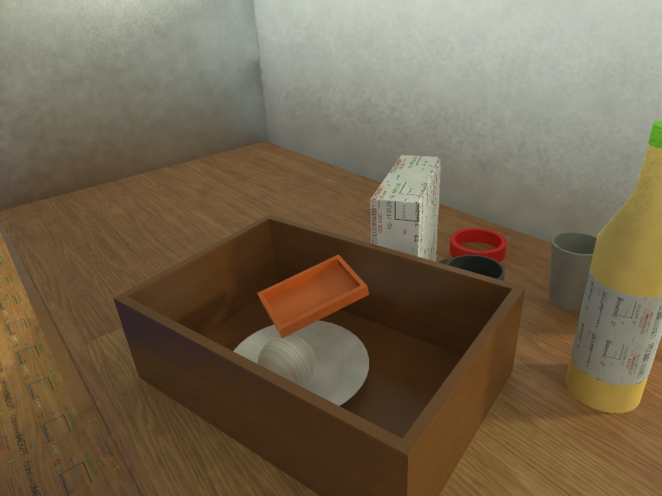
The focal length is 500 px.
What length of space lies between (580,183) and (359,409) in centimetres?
53.1

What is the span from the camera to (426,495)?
42.3 centimetres

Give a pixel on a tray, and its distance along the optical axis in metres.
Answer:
(312,295), 0.599 metres

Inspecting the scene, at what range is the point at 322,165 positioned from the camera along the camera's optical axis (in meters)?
1.294

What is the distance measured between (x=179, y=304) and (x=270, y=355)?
16.2cm

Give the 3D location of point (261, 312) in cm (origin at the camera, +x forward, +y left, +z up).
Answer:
(72.6, 10.2, -9.4)

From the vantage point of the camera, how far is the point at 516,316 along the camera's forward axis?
53.7 centimetres

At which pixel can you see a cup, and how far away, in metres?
(570,269), 0.658 metres

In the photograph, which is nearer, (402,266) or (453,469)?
(453,469)

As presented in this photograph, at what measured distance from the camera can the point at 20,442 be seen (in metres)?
1.376

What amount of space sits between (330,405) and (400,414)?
6.54 inches

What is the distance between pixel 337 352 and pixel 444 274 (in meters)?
0.168

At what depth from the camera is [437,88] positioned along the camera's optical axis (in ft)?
3.159

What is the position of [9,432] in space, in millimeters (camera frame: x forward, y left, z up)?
(1410, 915, -526)

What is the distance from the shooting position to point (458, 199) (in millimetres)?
1017

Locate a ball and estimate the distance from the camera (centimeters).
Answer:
[289,359], 53.8 centimeters

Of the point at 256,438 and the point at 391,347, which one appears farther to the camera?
the point at 391,347

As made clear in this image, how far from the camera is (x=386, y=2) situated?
99.0 centimetres

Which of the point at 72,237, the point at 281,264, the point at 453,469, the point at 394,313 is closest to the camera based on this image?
the point at 453,469

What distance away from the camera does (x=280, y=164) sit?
4.329 ft
